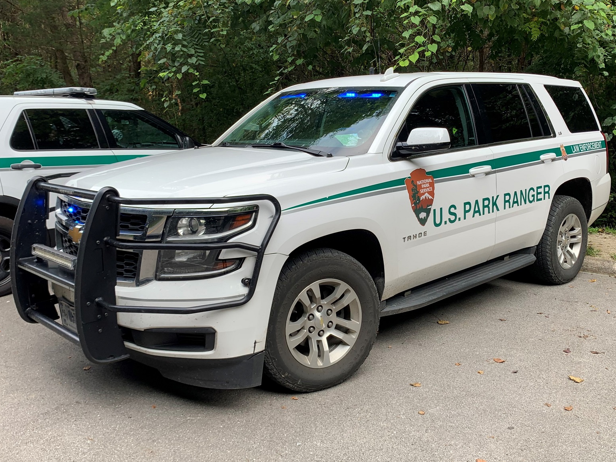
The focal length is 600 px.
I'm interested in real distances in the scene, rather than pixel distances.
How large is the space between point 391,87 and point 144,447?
9.73 ft

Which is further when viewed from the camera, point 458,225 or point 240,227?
point 458,225

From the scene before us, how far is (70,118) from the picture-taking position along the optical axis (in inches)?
257

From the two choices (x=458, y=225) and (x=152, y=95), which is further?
(x=152, y=95)

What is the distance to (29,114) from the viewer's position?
6156mm

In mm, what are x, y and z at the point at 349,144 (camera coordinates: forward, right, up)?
(4124, 285, 599)

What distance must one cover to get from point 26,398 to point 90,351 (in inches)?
35.9

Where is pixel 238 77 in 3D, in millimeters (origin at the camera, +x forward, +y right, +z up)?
(11373, -1324, 2919)

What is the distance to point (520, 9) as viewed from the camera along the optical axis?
6954 millimetres

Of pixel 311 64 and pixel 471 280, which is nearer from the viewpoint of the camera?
pixel 471 280

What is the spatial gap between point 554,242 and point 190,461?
4.10 meters

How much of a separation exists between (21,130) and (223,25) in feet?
11.3

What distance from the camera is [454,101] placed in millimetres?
4719

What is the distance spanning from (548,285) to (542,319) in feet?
3.63

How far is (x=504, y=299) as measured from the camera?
5.62 meters

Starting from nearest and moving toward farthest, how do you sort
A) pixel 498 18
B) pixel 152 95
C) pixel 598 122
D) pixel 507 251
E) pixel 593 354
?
pixel 593 354 → pixel 507 251 → pixel 598 122 → pixel 498 18 → pixel 152 95

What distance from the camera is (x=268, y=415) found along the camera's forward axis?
11.4ft

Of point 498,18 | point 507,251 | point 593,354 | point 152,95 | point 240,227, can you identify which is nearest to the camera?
point 240,227

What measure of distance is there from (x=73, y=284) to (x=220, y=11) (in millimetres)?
5816

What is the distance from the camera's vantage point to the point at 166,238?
315 cm

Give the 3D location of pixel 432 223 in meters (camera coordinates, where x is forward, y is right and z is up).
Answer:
(4.30, 0.90, 0.05)

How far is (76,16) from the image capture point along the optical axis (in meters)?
12.8

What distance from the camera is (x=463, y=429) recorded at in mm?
3293
